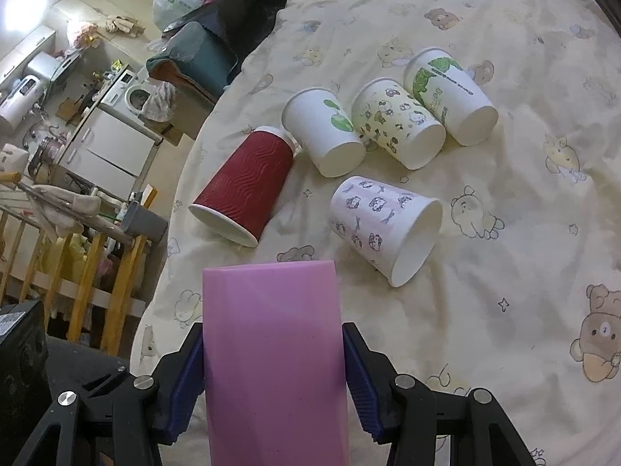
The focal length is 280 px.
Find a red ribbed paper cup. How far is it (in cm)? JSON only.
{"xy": [236, 203], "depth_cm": 27.0}
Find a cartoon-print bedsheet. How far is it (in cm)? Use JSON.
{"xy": [506, 303], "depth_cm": 14.2}
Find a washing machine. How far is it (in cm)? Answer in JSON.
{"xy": [126, 98], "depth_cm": 212.3}
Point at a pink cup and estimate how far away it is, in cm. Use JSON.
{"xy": [276, 400], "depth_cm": 8.6}
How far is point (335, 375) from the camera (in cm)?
9.5
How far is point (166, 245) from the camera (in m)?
1.514
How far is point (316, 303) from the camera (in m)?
0.097
